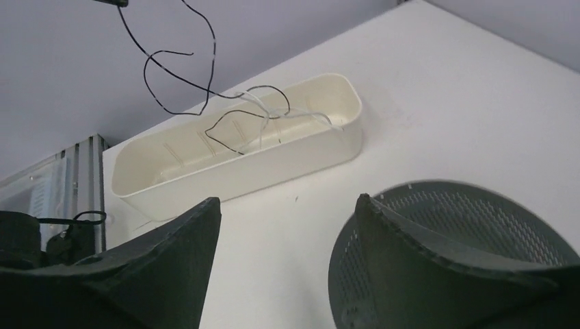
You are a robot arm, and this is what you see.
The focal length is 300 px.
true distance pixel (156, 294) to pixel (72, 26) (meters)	0.557
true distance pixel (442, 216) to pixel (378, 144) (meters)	0.167
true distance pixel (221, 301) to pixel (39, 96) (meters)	0.488
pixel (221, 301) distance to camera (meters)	0.339
